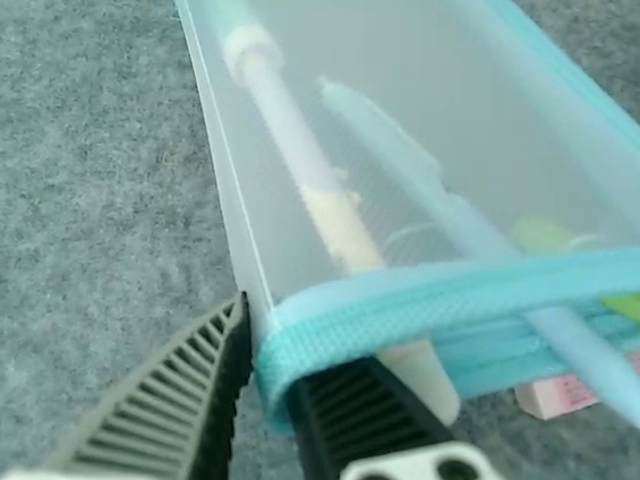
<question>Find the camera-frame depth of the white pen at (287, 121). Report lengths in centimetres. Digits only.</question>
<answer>17.3</answer>
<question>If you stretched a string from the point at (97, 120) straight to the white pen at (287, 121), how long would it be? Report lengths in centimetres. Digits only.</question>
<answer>7.2</answer>
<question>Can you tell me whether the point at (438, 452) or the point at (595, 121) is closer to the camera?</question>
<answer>point at (438, 452)</answer>
